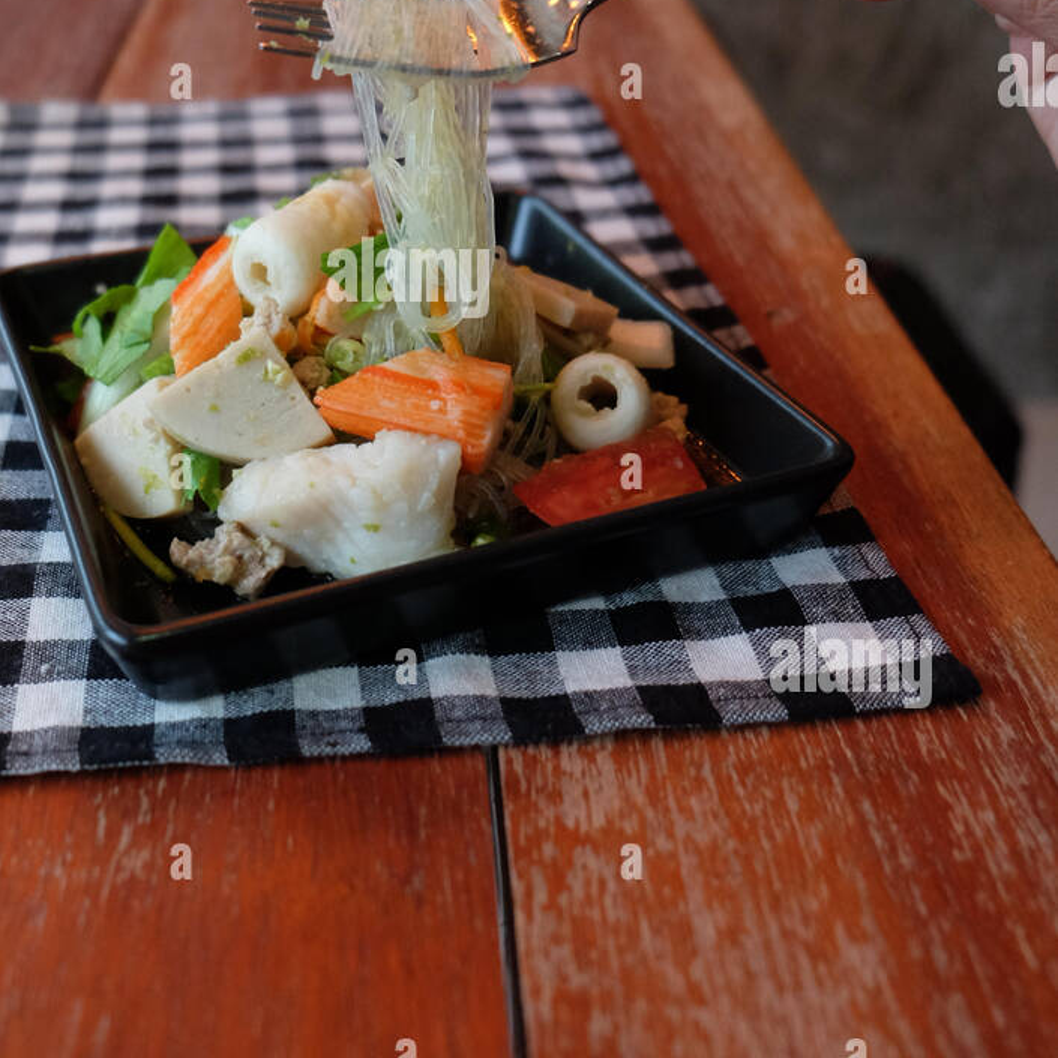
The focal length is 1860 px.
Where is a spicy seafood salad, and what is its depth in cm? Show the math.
Location: (368, 359)
Edges: (80, 453), (668, 327)
Span in pixels = √((668 − 80)² + (453 − 327)²) = 601 px
Real span ≈ 18.0 cm
Distance = focal length × real span / span in pixels = 1860 × 18.0 / 601 = 55.7 cm
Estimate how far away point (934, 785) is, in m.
0.470
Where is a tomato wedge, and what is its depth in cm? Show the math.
Location: (613, 477)
Edges: (518, 498), (692, 459)
Span in pixels = √((692 − 518)² + (498 − 459)²) = 178 px
Real span ≈ 5.1 cm
Distance = focal length × real span / span in pixels = 1860 × 5.1 / 178 = 53.3 cm
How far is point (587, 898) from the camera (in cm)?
44.3
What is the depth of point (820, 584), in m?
0.529
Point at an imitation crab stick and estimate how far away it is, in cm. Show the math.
Location: (425, 401)
Edges: (315, 395), (510, 405)
Span in pixels = √((510 − 315)² + (405 − 395)²) = 195 px
Real span ≈ 5.6 cm
Distance = focal length × real span / span in pixels = 1860 × 5.6 / 195 = 53.4 cm
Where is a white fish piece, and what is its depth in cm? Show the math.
Location: (353, 503)
Edges: (219, 513), (452, 492)
Span in pixels = √((452 − 219)² + (513 − 492)²) = 234 px
Real span ≈ 6.3 cm
Distance = focal length × real span / span in pixels = 1860 × 6.3 / 234 = 50.1 cm
